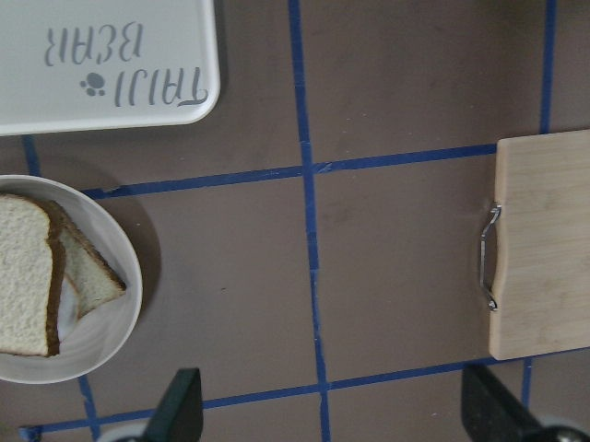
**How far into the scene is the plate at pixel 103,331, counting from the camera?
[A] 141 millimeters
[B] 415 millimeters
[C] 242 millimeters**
[B]

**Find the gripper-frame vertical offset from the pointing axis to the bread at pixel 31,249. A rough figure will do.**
12 millimeters up

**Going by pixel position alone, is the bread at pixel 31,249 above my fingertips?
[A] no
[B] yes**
[B]

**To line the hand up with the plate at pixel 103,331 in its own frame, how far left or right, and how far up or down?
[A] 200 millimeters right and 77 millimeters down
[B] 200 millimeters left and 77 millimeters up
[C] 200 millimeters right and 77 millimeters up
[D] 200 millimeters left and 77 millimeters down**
[D]

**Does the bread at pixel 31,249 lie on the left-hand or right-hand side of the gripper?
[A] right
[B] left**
[B]

